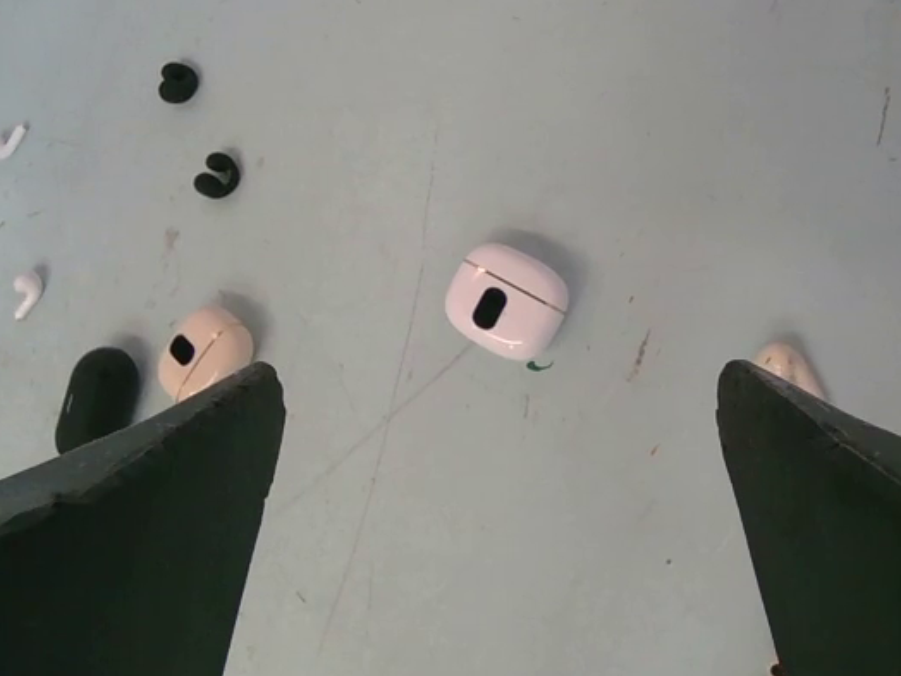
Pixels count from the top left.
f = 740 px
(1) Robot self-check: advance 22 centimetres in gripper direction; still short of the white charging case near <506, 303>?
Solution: no
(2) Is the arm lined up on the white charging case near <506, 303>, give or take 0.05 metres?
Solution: no
